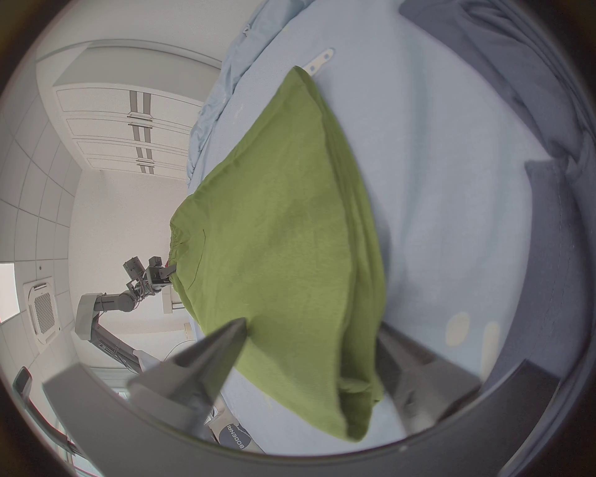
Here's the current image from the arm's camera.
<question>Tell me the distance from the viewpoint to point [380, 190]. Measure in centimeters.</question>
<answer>7.4 cm.</answer>
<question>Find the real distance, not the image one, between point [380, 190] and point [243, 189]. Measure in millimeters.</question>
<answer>141 mm.</answer>
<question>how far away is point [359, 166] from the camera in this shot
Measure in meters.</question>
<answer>0.084 m.</answer>
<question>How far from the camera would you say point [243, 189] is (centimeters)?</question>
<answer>16.8 cm.</answer>
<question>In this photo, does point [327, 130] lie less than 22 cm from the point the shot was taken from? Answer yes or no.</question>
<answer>Yes.</answer>
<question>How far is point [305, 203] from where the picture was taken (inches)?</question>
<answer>3.7 in.</answer>
